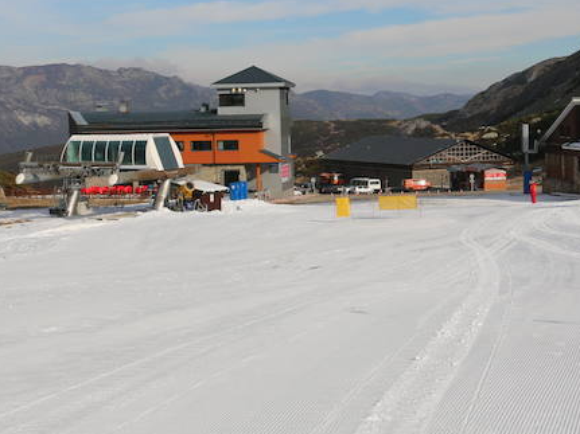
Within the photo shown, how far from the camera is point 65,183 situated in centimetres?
3812

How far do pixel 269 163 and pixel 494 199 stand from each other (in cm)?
1781

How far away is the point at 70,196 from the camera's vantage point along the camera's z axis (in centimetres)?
3729

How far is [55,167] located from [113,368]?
28262 mm

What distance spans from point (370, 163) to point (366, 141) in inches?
364

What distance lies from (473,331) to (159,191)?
1117 inches

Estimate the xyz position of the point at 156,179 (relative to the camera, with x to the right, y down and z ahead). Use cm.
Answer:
(-653, -189, 3974)

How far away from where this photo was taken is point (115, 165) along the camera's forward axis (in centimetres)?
3962

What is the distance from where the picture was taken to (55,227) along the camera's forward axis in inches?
1302

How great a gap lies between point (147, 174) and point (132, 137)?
118 inches

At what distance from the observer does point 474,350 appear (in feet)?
40.3

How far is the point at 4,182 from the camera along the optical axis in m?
59.2

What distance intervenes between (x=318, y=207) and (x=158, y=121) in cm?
2149

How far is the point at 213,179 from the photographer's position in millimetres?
57219

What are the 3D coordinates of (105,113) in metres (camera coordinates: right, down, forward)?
(-14.41, -8.17, 63.12)

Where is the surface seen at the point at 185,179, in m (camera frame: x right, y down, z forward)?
(-5.51, -2.03, 42.51)

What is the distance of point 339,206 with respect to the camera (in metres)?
35.8

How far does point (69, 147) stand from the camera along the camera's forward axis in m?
42.9
